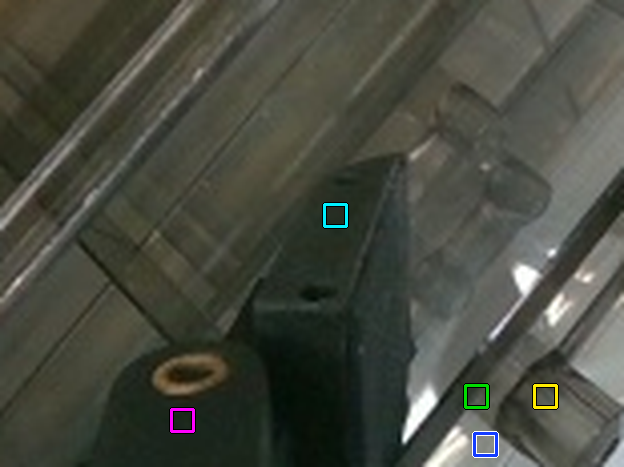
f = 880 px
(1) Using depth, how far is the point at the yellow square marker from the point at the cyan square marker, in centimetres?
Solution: 2.8
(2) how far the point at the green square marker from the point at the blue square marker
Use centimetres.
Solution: 0.6
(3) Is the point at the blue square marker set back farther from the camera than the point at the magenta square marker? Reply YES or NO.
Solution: YES
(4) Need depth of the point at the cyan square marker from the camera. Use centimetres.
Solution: 9.1
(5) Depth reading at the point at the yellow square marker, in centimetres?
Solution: 8.7
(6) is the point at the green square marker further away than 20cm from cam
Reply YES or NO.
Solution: NO
